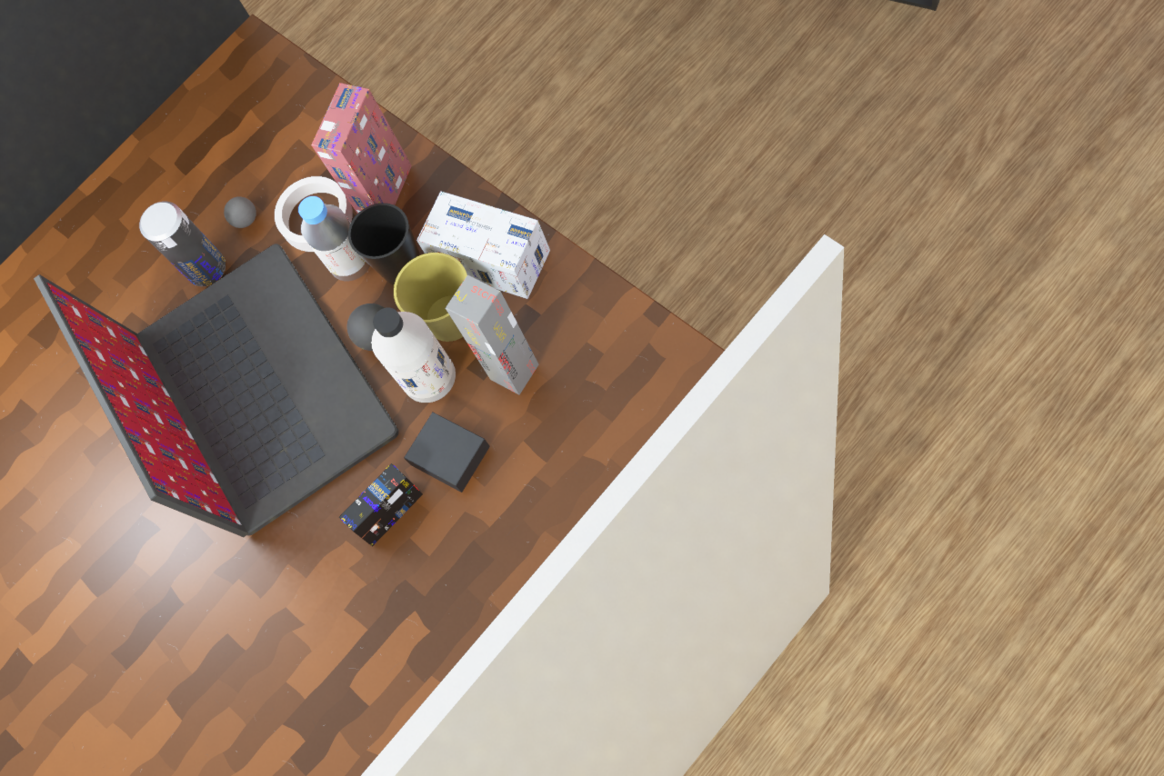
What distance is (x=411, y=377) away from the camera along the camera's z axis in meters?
1.47

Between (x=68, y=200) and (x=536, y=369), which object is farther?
(x=68, y=200)

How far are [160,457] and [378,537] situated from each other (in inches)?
10.07

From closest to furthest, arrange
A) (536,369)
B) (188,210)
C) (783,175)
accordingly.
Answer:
(536,369) → (188,210) → (783,175)

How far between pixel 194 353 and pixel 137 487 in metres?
0.18

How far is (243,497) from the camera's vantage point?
152.1 centimetres

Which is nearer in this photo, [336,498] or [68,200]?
[336,498]

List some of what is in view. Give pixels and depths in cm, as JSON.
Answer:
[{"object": "bottle", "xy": [412, 354], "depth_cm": 142.8}]

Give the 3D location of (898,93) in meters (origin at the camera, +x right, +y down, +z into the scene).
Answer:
(0.641, -0.599, 2.630)

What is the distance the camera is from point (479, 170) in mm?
2730

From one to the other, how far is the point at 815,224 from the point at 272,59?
1.19 meters

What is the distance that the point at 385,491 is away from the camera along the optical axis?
1434 mm

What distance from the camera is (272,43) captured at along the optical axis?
1.77 m

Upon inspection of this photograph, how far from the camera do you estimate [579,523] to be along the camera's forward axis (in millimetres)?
1018

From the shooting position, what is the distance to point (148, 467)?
1.36 meters

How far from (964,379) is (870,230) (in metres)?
0.35

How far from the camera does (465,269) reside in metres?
1.56

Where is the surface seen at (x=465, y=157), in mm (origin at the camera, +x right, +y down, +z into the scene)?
(-248, -489, 2747)
